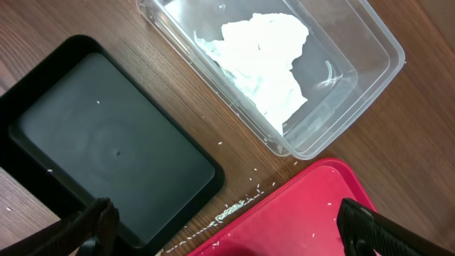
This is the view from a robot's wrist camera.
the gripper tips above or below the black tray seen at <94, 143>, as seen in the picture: below
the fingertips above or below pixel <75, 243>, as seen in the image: above
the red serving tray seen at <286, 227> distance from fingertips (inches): 12
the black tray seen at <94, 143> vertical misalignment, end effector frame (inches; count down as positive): 3
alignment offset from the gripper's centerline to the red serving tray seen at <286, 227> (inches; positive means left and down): [-4, 9]
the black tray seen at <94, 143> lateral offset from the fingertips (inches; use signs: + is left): 7
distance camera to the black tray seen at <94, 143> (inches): 13
